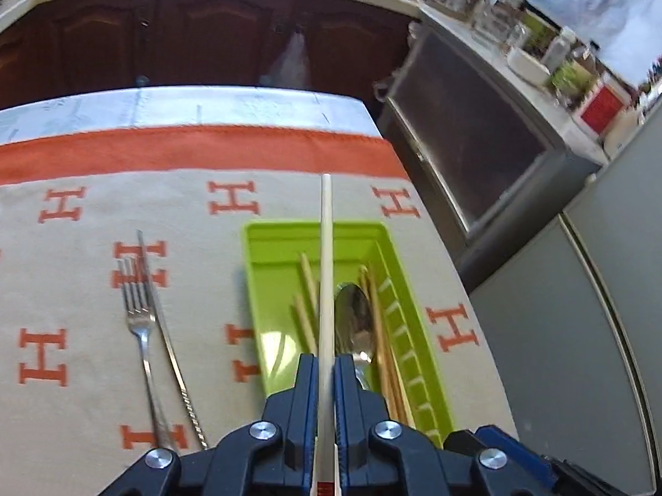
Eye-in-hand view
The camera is 24 cm above the table.
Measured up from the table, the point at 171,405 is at 0 cm.
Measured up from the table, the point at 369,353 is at 2 cm.
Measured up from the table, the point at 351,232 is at 4 cm.
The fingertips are 11 cm off the table.
